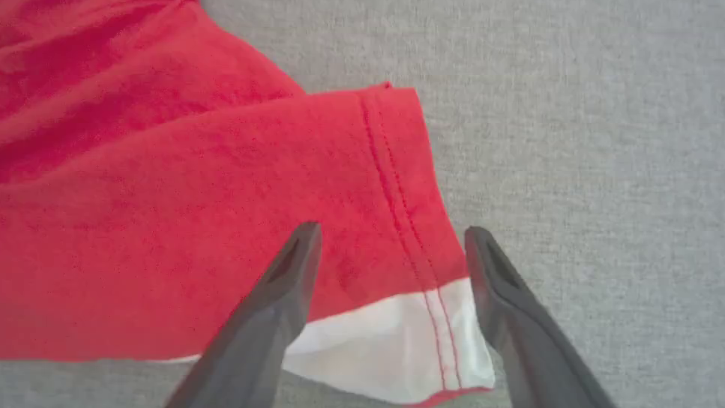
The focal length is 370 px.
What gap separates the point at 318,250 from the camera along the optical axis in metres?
0.10

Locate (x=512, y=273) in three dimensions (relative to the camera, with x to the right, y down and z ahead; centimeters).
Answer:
(3.5, 1.6, 8.5)

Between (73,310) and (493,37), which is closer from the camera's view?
(73,310)

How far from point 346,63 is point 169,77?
66mm

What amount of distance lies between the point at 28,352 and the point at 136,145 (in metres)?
0.09

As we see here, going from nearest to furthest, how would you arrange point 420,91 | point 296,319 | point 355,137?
point 296,319, point 355,137, point 420,91

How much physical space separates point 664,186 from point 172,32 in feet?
0.66

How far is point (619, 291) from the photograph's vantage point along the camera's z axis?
135 millimetres

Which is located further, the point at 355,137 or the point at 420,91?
the point at 420,91

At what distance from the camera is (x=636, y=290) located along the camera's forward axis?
13.5 centimetres

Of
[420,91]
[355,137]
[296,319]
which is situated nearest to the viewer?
[296,319]

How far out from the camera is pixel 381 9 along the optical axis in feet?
0.52

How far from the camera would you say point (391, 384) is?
0.416 feet

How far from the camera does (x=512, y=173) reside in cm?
14.3

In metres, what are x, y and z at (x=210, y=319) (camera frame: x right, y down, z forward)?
(-0.051, 0.039, 0.127)

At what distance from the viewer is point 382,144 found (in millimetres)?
120

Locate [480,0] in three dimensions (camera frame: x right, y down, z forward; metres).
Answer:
(0.053, -0.091, 0.160)

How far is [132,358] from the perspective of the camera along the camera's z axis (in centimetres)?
13.0

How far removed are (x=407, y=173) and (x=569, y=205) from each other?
69mm

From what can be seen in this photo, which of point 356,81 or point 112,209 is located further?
point 356,81

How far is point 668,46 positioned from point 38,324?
10.79 inches

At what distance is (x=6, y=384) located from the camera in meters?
0.14

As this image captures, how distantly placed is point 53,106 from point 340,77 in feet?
0.34
